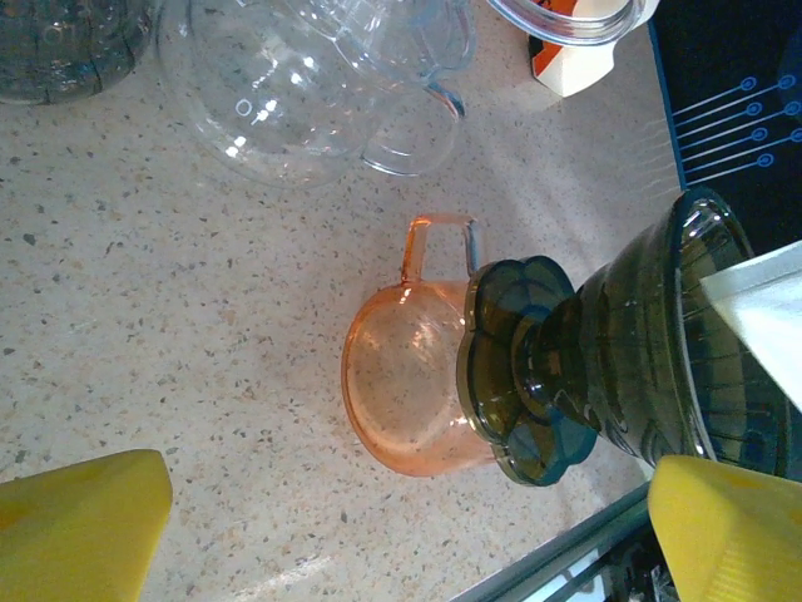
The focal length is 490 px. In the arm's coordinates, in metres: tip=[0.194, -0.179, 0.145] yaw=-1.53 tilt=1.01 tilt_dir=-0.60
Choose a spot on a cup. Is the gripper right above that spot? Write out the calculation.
Cup: pixel (407, 401)
Spot straight below the gripper: (171, 454)
Offset right in the image ≈ 0.121 m
Offset up in the image ≈ 0.026 m
Image right, in the arm's axes = (cos(yaw), sin(yaw)) = (cos(-1.53), sin(-1.53)) = (0.041, -0.999)
Image up, in the arm's axes = (-sin(yaw), cos(yaw)) = (0.999, 0.041)
Move = offset right × image right + offset up × image up = 0.121 × (0.041, -0.999) + 0.026 × (0.999, 0.041) = (0.031, -0.120) m
New position = tip + move = (0.194, -0.179) + (0.031, -0.120) = (0.225, -0.299) m
Length of the move = √(0.031² + (-0.120)²) = 0.124 m
Lined up (within 0.02 m)? 0.124 ≥ 0.02, so no
